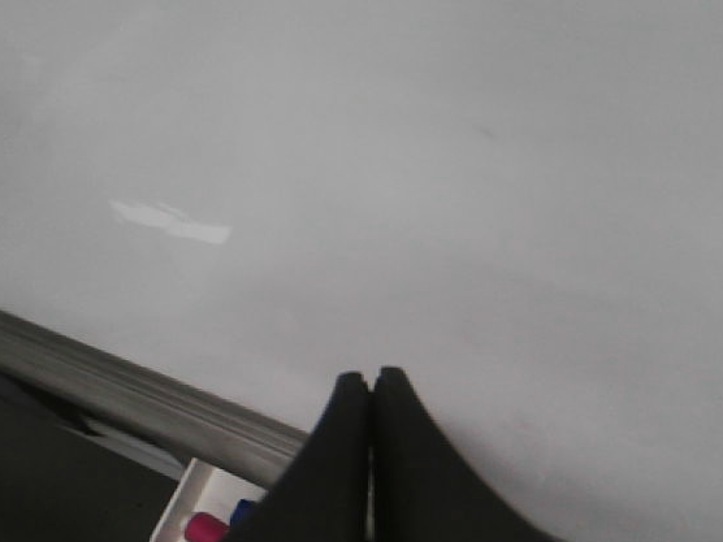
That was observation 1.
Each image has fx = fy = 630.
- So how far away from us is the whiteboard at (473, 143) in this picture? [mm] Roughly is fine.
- Roughly 180 millimetres from the viewpoint.
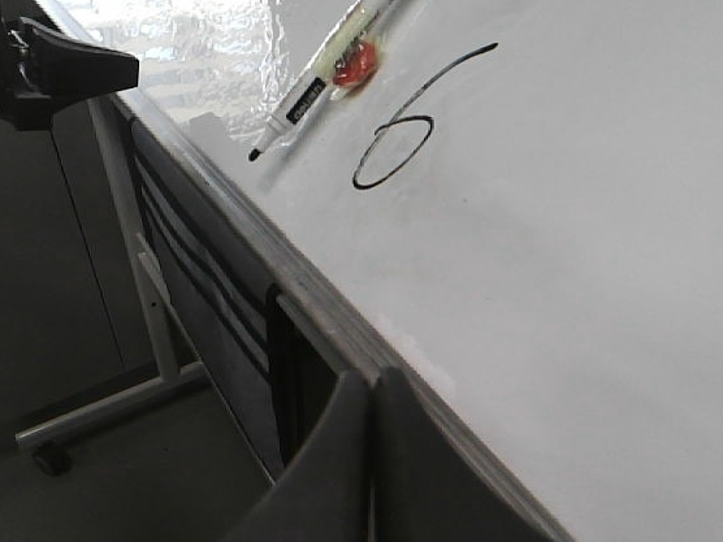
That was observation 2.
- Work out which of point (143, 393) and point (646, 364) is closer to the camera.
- I'd say point (646, 364).
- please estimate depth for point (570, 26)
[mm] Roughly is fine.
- It's about 285 millimetres away.
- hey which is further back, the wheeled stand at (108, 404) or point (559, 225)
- That's the wheeled stand at (108, 404).
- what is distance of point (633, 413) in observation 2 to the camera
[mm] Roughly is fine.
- Point (633, 413) in observation 2 sits about 209 millimetres away.
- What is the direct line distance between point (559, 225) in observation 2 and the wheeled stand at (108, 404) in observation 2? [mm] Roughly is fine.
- Looks like 1295 millimetres.
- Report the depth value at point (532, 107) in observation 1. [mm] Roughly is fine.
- 176 millimetres from the camera.
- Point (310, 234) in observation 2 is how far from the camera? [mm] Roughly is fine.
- Roughly 330 millimetres.
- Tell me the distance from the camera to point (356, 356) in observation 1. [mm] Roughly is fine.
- Depth: 185 millimetres.
